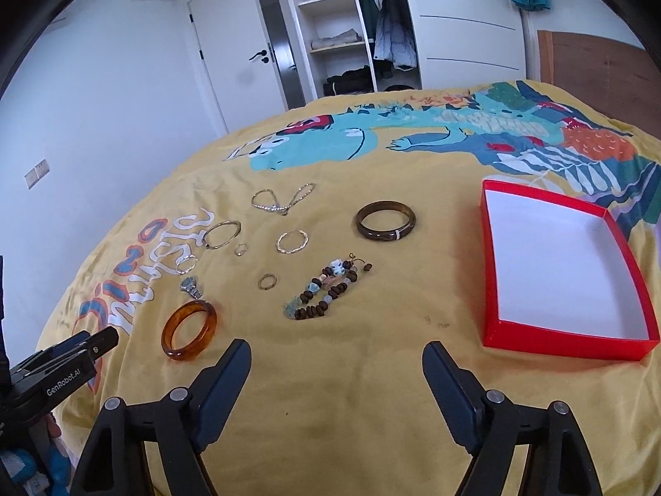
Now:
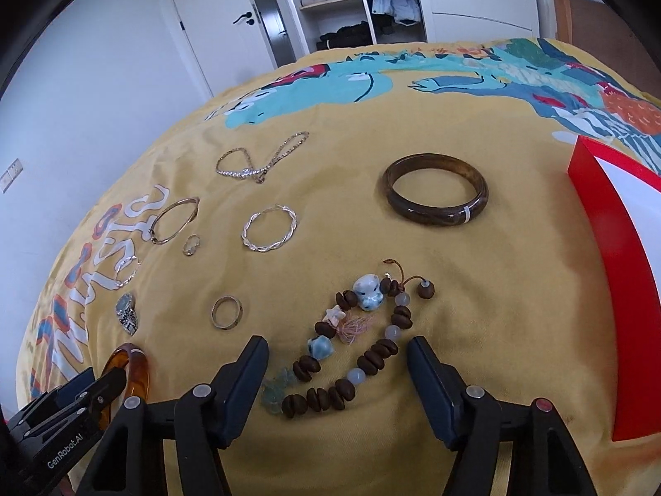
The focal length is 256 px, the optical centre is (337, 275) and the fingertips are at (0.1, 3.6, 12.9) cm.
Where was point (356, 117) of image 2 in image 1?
[346, 173]
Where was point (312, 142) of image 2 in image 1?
[317, 191]
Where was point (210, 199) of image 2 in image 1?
[249, 223]
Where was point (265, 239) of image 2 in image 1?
[290, 247]
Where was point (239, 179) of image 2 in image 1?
[269, 211]
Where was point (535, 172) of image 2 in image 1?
[453, 207]
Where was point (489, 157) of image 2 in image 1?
[425, 199]
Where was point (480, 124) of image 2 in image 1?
[428, 177]
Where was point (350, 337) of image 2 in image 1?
[327, 284]
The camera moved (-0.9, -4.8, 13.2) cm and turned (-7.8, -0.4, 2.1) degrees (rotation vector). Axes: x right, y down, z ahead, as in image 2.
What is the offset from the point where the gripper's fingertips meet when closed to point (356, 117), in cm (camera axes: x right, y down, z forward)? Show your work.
Same point in image 1: (346, 173)
Lens distortion: too large to triangulate
Estimated depth: about 24.4 cm
Right of the camera: about 2.1 cm
Down from the camera: about -17.5 cm
From the fingertips = (right, down, depth) - fingertips = (2.1, -17.5, 24.4) - (0.1, 3.6, 12.9) = (2.0, -21.1, 11.5) cm
Would closing now pinch that exact spot? no
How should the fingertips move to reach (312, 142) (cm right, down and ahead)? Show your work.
Same point in image 1: (317, 191)
Lens distortion: too large to triangulate
Estimated depth: about 22.6 cm
Right of the camera: about -2.4 cm
Down from the camera: about -12.9 cm
From the fingertips = (right, down, depth) - fingertips = (-2.4, -12.9, 22.6) - (0.1, 3.6, 12.9) = (-2.5, -16.5, 9.7) cm
Would closing now pinch that exact spot? no
